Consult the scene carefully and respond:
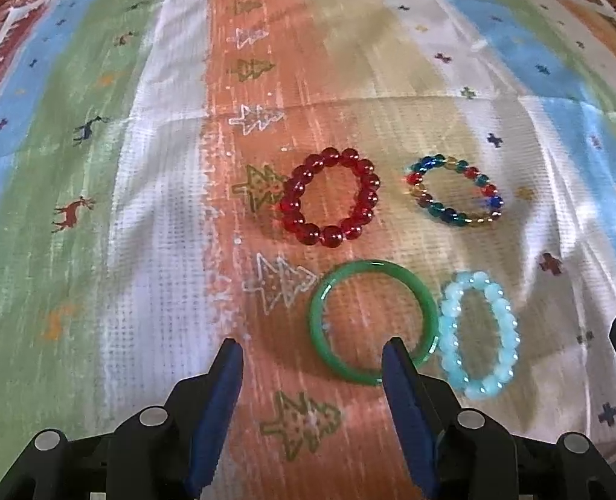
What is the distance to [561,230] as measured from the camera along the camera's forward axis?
237 millimetres

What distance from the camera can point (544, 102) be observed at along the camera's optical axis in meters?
0.304

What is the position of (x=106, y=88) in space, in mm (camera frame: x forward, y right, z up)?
(292, -191, 155)

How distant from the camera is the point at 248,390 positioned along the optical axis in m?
0.182

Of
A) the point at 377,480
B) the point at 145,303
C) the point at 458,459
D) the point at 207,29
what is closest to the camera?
the point at 458,459

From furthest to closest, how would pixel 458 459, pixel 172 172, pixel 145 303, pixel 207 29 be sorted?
pixel 207 29
pixel 172 172
pixel 145 303
pixel 458 459

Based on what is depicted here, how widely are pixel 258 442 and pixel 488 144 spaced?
10.75 inches

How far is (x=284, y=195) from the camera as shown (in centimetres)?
24.1

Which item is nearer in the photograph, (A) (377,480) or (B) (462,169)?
(A) (377,480)

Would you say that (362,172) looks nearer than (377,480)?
No

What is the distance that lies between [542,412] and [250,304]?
18.7cm

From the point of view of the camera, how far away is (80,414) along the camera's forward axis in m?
0.164

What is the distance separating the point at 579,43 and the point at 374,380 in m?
0.620

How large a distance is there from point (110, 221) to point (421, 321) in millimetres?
208

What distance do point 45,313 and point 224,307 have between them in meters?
0.122

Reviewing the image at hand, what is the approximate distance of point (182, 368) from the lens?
0.185m

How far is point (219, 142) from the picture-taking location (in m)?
0.262

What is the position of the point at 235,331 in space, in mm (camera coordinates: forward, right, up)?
(198, -40, -45)

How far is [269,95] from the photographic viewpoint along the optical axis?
28.9 cm

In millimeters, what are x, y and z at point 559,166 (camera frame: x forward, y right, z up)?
(266, 220, 75)

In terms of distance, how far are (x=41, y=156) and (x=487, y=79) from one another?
42.3 centimetres

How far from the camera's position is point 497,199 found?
24.2cm
